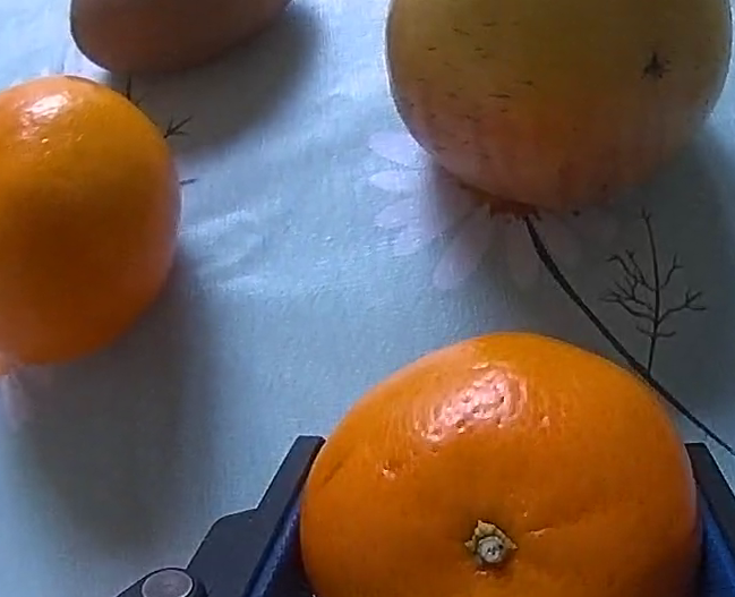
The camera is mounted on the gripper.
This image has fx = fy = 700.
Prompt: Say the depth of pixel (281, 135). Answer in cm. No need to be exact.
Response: 17 cm or so.

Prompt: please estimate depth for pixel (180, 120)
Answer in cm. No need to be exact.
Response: Looks like 17 cm.

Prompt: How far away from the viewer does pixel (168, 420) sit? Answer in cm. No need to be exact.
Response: That's 14 cm.

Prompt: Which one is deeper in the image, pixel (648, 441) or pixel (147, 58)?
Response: Pixel (147, 58) is further away.

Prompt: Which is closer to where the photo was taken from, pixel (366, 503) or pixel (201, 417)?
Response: Going with pixel (366, 503).

